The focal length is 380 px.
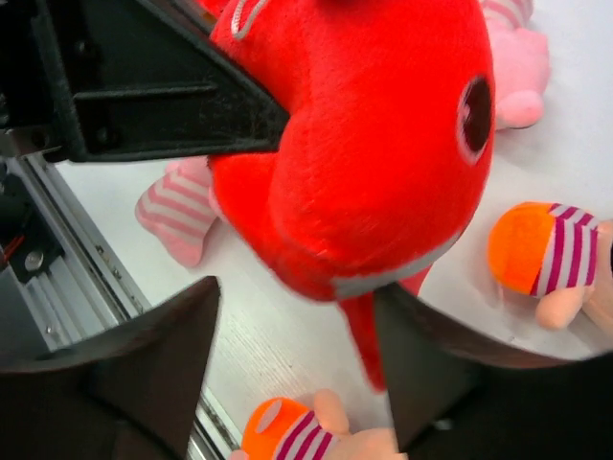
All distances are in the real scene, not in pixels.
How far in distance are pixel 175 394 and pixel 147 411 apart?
16 mm

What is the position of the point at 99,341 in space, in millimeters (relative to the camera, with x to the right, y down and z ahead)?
(-46, 24, 83)

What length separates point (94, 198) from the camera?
0.530 m

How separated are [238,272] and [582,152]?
0.369 metres

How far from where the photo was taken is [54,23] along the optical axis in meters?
0.119

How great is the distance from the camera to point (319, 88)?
103 mm

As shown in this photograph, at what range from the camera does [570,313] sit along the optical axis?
263 mm

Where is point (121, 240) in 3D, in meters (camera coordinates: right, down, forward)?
(-0.244, 0.010, 0.489)

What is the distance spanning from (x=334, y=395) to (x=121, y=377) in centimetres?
26.8

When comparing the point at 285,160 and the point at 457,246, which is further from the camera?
the point at 457,246

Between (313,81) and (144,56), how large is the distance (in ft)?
0.218

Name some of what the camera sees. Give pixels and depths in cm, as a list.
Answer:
- red monster (383, 144): 9.9 cm

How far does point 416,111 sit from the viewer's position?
9.8cm

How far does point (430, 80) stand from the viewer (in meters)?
0.098

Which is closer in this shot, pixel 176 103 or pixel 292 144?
pixel 292 144

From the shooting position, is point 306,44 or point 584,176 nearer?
point 306,44

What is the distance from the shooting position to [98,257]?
491mm

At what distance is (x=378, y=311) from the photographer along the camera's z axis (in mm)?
130
